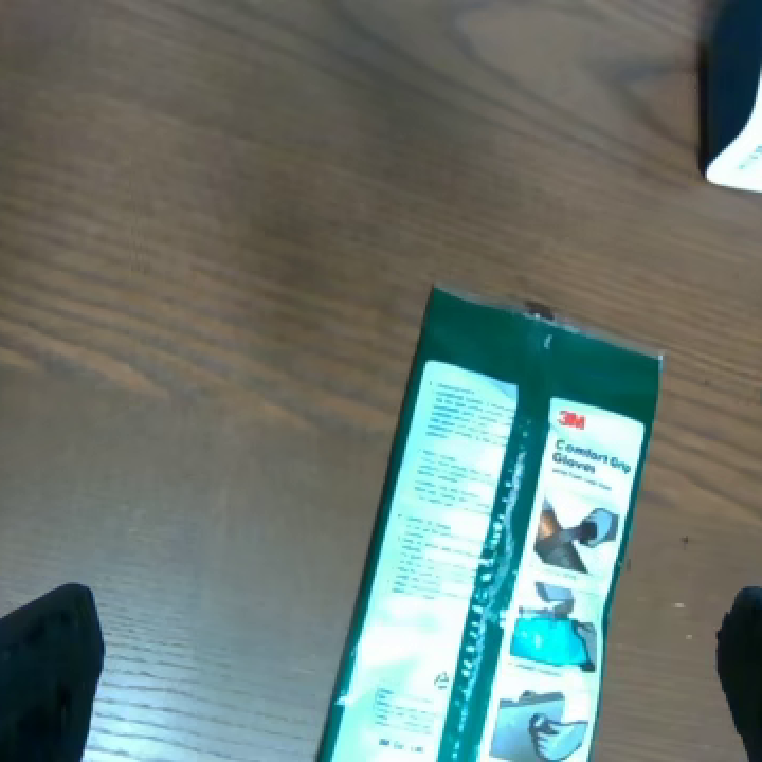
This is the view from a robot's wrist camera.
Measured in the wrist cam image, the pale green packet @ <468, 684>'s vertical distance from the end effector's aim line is 21.0 cm down.
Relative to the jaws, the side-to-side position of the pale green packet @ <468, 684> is 3.2 cm to the right.
